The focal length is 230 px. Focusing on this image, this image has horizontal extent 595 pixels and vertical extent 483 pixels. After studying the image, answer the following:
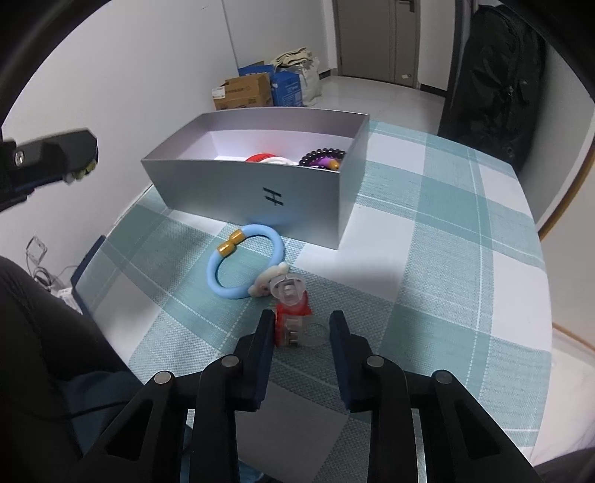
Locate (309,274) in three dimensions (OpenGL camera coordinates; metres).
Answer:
(0.003, -0.011, -0.148)

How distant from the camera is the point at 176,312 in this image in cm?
13.9

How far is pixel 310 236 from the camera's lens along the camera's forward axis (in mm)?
155

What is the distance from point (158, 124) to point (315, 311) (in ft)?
3.64

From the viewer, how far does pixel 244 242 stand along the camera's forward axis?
16.9cm

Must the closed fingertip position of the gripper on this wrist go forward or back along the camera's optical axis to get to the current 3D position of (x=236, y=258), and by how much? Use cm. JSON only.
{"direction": "forward", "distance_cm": 3.2}

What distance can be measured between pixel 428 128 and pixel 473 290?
55.77 inches

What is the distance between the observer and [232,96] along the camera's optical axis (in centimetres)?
86.7

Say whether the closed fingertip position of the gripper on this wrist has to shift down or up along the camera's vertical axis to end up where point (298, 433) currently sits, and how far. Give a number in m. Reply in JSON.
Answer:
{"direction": "down", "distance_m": 0.055}

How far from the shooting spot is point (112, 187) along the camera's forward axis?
27.02 inches

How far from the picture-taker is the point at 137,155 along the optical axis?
73.8 cm

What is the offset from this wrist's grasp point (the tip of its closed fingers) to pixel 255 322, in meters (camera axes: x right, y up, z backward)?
(-0.030, -0.003, -0.003)

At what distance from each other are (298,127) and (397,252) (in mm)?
141

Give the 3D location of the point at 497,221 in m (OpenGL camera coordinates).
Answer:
(0.180, 0.033, -0.156)

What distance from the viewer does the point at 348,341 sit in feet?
0.30

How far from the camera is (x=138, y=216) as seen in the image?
0.674 ft

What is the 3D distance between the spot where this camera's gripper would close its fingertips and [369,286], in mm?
45

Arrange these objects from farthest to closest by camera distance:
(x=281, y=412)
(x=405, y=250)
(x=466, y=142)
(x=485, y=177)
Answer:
1. (x=466, y=142)
2. (x=485, y=177)
3. (x=405, y=250)
4. (x=281, y=412)

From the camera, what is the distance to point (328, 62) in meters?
1.74

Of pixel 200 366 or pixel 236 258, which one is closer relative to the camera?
pixel 200 366

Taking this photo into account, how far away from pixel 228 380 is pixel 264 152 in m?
0.22

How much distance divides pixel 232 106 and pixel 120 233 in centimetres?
102.7

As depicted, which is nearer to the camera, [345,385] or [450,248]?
[345,385]

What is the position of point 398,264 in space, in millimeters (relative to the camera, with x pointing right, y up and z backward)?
(63, -5, -145)

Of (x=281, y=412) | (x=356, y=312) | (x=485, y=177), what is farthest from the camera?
(x=485, y=177)

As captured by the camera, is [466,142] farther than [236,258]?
Yes

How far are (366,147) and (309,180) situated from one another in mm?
92
